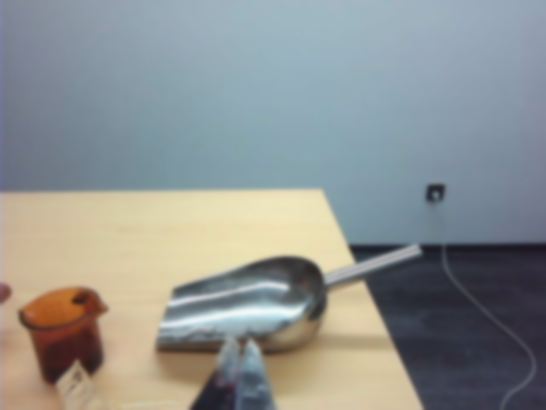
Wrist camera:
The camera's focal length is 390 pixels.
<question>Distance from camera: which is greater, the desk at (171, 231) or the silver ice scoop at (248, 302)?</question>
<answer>the desk</answer>
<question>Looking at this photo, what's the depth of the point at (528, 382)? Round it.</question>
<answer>4 ft</answer>
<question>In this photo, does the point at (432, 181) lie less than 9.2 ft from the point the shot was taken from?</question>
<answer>yes</answer>
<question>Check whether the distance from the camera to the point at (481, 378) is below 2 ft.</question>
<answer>no</answer>
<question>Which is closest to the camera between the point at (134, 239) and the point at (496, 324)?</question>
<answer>the point at (134, 239)</answer>
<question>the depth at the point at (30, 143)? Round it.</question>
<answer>6 ft</answer>
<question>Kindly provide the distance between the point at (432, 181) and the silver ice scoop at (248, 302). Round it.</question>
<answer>6 ft</answer>
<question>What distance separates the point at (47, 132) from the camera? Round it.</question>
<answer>6 ft</answer>
